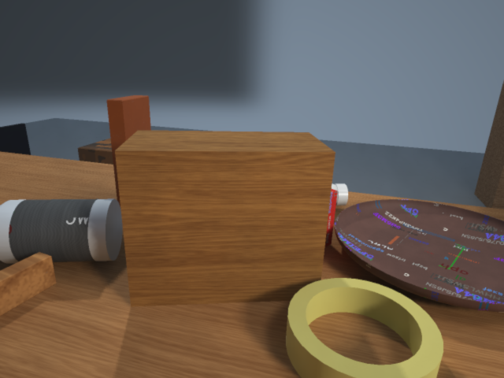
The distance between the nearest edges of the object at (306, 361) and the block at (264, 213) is 0.6 cm.
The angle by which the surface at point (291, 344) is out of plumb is 0°.
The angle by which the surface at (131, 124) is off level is 90°.
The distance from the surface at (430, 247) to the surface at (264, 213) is 22.7 cm.
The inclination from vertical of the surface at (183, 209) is 0°.
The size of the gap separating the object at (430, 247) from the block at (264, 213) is 3.6 cm.
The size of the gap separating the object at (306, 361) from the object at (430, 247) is 1.7 cm.
